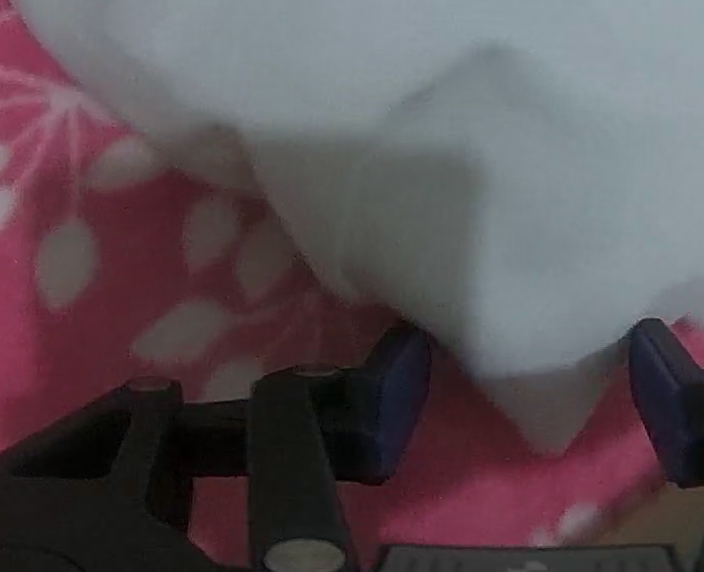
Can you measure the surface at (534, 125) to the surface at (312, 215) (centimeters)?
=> 4.6 centimeters
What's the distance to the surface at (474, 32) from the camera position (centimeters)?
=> 14.4 centimeters
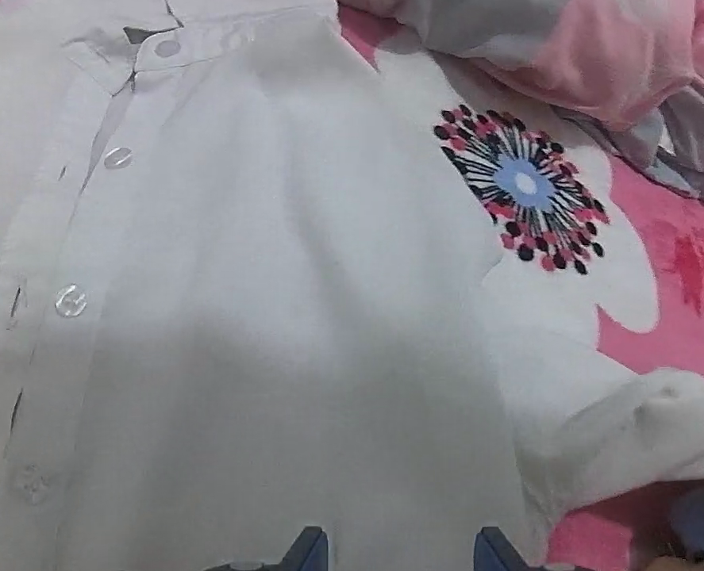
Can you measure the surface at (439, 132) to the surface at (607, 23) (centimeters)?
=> 14.4 centimeters
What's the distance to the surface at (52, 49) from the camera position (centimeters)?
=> 24.6 centimeters
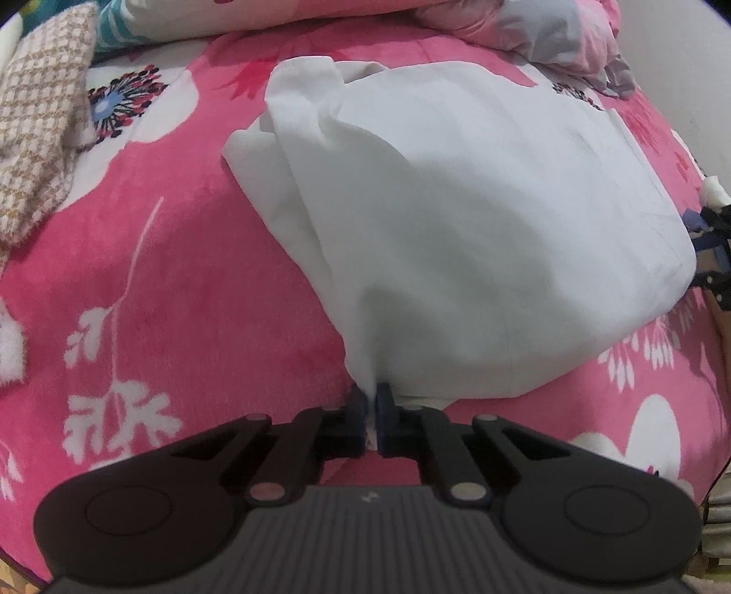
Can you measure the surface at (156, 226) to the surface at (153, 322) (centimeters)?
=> 6.1 centimeters
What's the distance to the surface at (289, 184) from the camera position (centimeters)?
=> 17.2 centimeters
